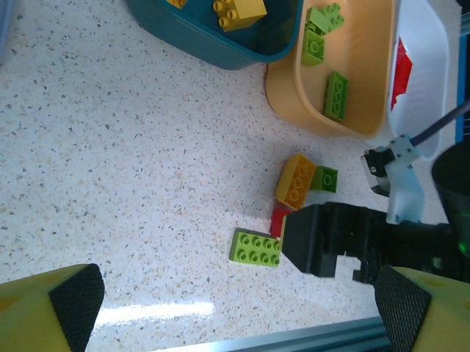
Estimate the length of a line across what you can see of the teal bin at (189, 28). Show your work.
True size: about 13.4 cm
Edges: (154, 35), (297, 35)
Apparent size = 297 - 154 = 143 px
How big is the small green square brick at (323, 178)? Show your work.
True size: about 3.0 cm
Edges: (322, 190), (326, 167)
Apparent size = sqrt((326 - 322)^2 + (190 - 167)^2) = 23 px
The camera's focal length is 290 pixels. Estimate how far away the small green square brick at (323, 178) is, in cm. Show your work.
Distance from the camera = focal length * true size / apparent size = 290 * 3.0 / 23 = 37.8 cm
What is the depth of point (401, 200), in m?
0.24
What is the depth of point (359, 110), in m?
0.39
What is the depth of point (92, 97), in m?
0.23
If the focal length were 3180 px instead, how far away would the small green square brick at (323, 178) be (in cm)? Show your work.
Distance from the camera = focal length * true size / apparent size = 3180 * 3.0 / 23 = 414.8 cm
